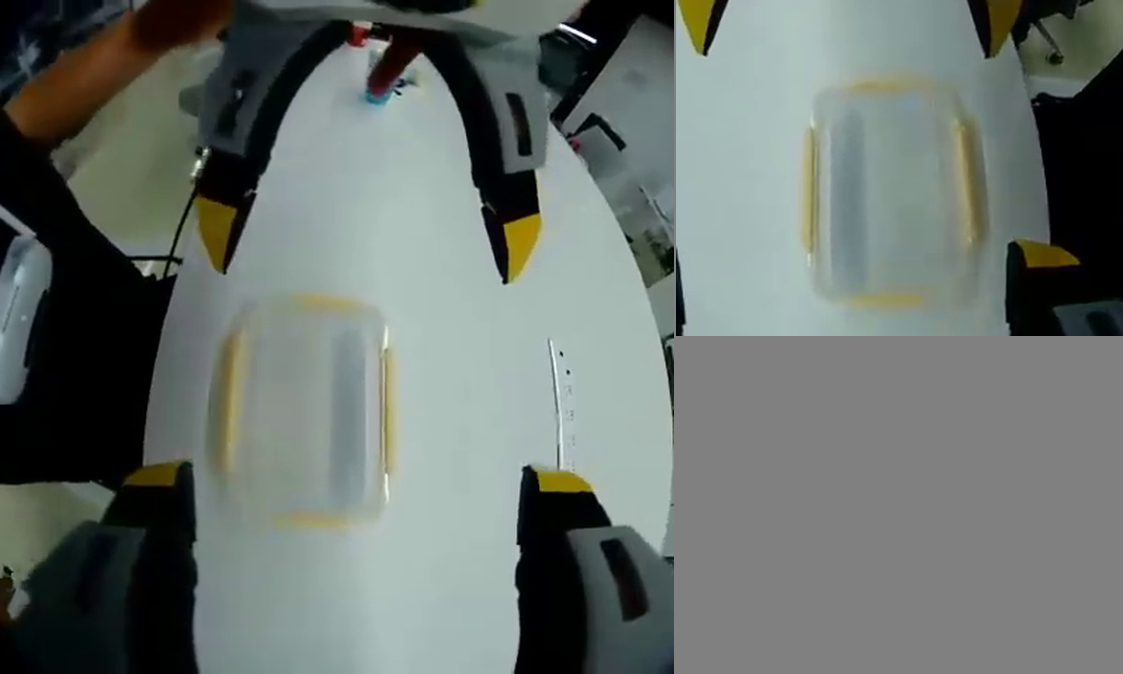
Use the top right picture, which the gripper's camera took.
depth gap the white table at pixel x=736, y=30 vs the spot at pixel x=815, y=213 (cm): 5.3
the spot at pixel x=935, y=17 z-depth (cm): 39.1
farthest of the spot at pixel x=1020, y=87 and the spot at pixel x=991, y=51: spot at pixel x=1020, y=87
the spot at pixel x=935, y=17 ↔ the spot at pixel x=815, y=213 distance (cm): 31.3
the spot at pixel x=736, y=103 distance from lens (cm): 35.1
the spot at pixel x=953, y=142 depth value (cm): 35.0
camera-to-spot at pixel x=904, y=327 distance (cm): 30.1
